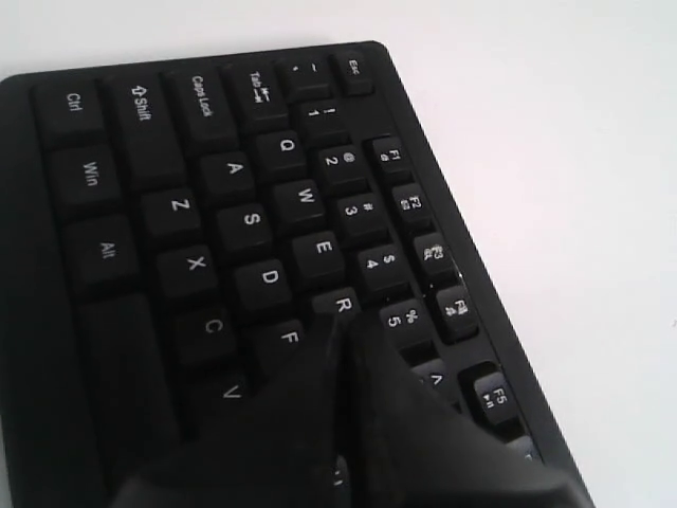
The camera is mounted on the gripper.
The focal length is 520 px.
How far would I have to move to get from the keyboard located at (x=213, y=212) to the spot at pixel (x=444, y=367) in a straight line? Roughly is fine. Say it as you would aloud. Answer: eighty-four millimetres
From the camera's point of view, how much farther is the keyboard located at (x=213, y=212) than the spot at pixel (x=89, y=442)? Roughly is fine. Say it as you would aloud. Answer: twenty-nine millimetres
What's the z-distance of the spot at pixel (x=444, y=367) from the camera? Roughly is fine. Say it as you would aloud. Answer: one hundred fifty-eight millimetres
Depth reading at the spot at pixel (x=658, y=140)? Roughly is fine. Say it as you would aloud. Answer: two hundred sixty-eight millimetres
